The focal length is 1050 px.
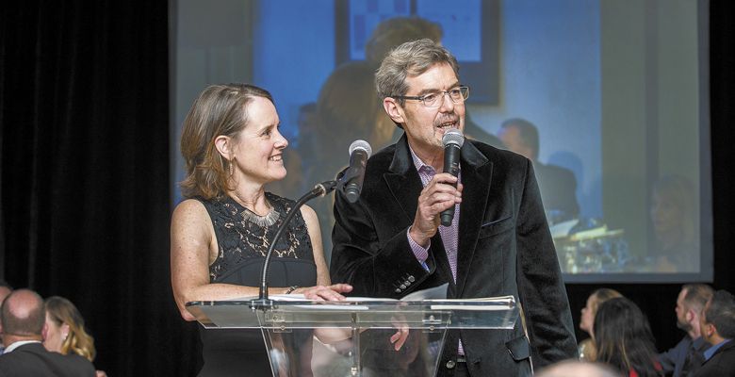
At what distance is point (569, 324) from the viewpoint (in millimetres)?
2818

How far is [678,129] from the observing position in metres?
7.69

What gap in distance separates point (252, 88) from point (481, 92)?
4.76 m

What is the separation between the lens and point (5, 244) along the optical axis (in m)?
7.83

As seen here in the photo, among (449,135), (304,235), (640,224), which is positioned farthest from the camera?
(640,224)

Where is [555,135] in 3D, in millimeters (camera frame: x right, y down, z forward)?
(1369, -388, 7668)

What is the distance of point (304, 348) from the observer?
2.20 meters

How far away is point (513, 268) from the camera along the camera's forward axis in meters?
2.80

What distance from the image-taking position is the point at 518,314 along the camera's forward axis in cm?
223

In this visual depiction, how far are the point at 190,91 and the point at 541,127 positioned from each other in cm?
258

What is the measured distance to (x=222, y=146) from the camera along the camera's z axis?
10.1ft

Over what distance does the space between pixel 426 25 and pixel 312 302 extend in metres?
5.62

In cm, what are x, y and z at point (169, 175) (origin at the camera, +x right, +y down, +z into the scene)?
(-147, -9, 782)

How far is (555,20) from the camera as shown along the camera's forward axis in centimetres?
770

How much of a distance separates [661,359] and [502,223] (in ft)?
16.2

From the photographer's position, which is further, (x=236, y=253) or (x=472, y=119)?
(x=472, y=119)

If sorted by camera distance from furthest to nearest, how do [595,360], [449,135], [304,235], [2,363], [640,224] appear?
[640,224] → [595,360] → [2,363] → [304,235] → [449,135]

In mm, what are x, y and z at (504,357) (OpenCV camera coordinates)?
(353, 436, 2713)

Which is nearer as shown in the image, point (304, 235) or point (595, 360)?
point (304, 235)

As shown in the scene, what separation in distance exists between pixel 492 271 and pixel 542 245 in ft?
0.57

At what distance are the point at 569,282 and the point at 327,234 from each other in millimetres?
1810

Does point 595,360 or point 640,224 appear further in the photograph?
point 640,224

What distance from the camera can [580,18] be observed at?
7.65 metres
